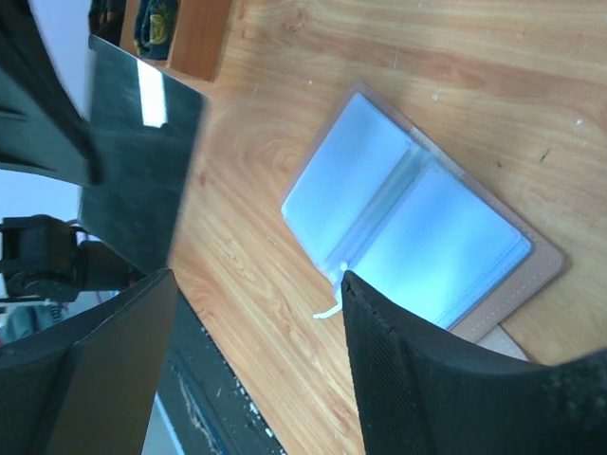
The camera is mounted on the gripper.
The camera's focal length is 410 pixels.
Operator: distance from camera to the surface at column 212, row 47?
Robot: About 0.385 metres
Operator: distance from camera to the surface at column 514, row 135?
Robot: About 0.192 metres
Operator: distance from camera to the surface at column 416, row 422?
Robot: About 0.069 metres
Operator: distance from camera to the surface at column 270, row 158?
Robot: About 0.323 metres
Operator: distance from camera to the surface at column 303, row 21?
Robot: About 0.305 metres
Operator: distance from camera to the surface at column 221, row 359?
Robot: About 0.355 metres
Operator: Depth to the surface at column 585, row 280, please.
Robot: About 0.169 metres
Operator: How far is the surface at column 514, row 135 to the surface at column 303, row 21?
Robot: About 0.186 metres
